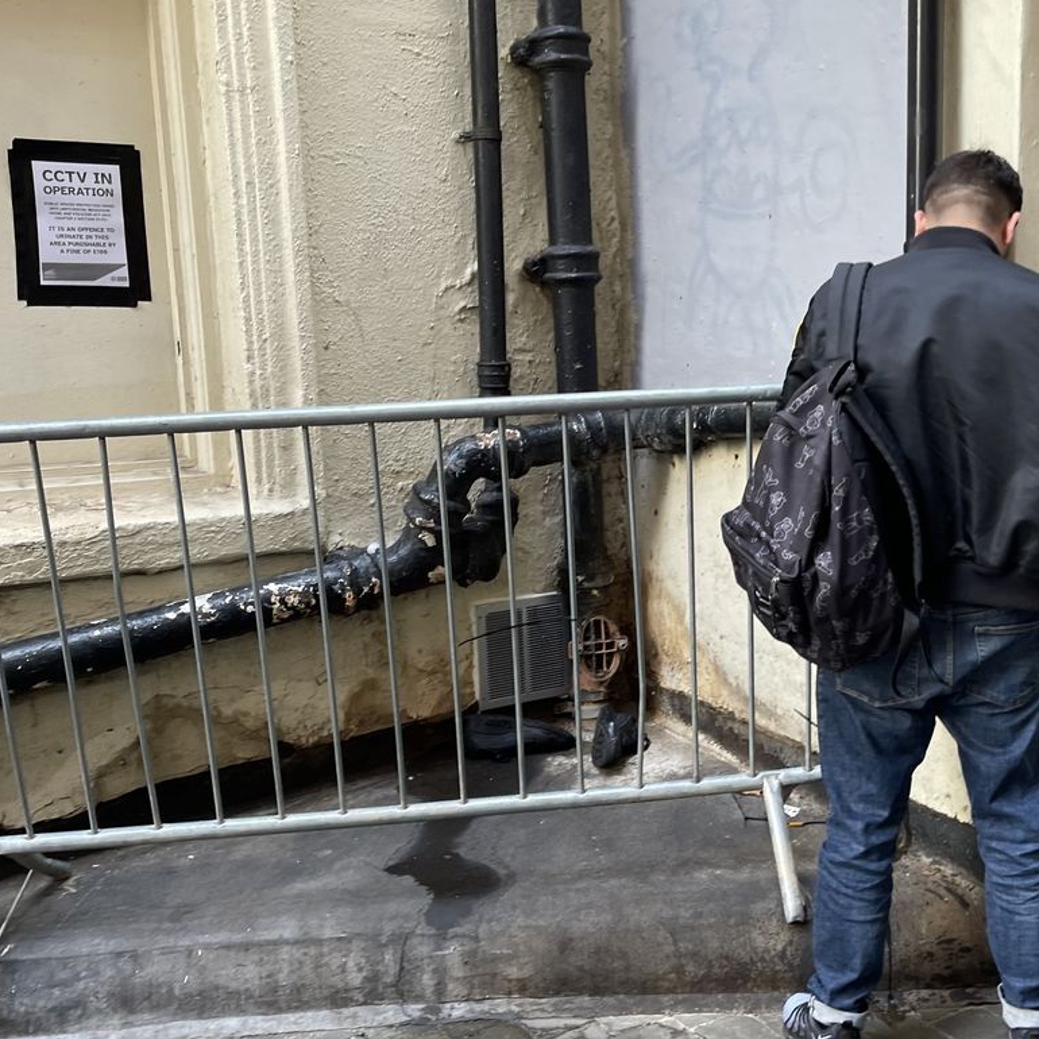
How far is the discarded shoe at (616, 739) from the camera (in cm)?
477.7
